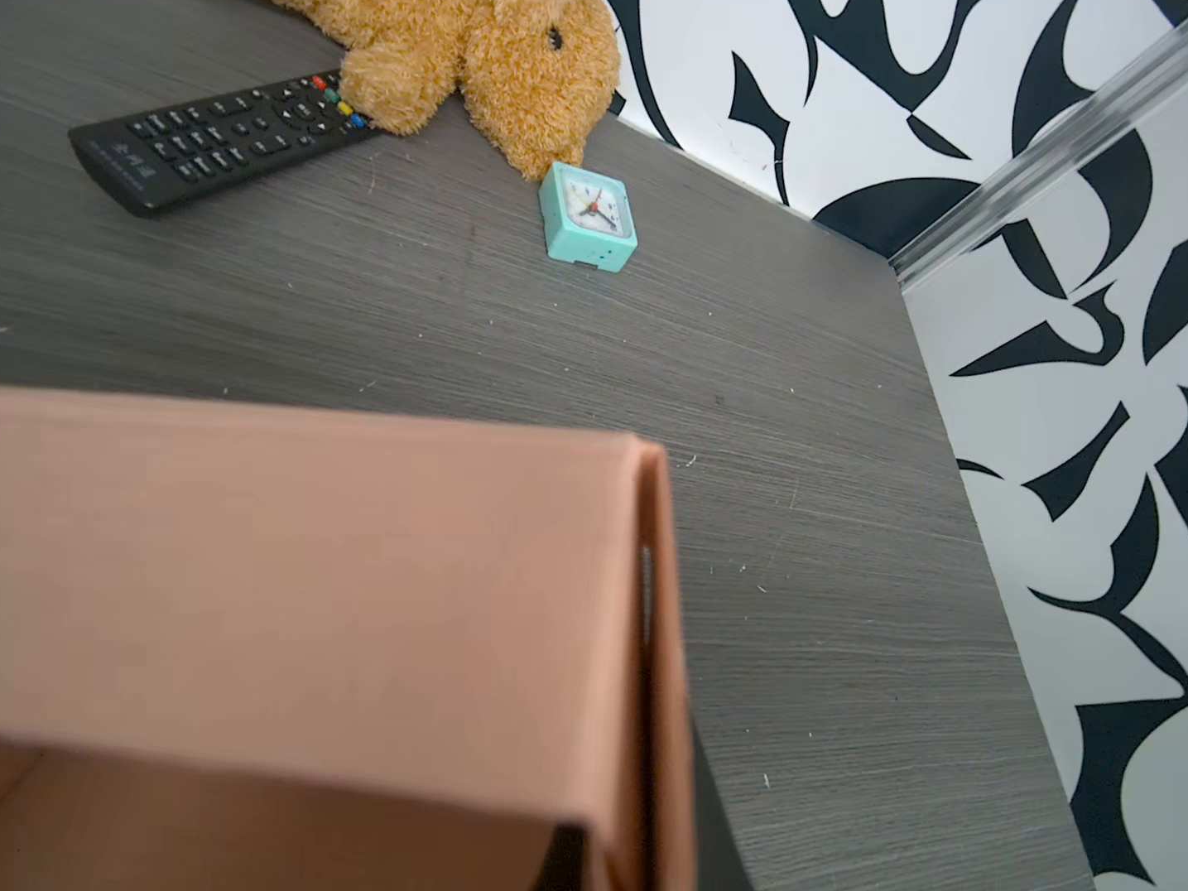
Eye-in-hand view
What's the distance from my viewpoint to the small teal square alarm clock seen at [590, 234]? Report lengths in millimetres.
383 mm.
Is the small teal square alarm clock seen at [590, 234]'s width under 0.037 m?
No.
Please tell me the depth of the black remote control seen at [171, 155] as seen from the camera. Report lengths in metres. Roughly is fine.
0.26 m.
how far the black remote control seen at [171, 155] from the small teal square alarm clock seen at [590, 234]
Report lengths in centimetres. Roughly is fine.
22 cm.
